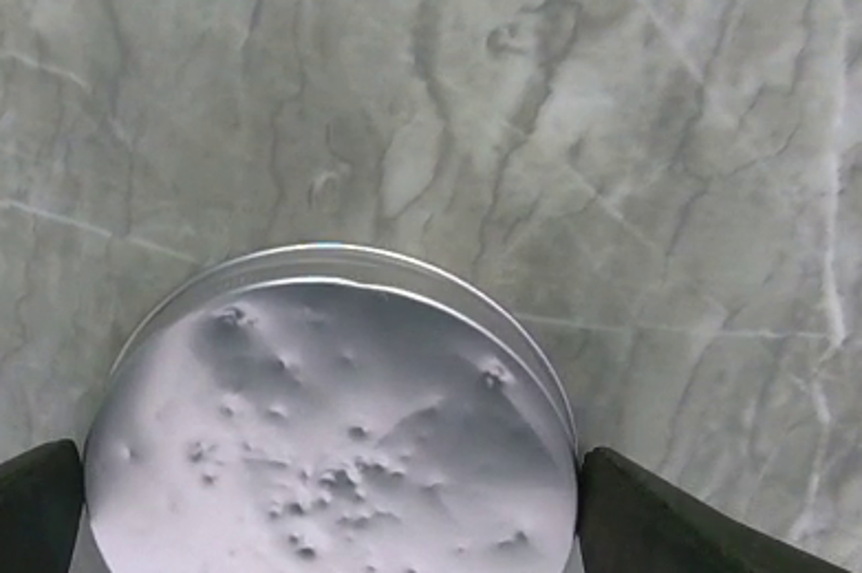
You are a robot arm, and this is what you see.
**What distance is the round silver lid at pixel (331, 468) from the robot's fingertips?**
1.3 cm

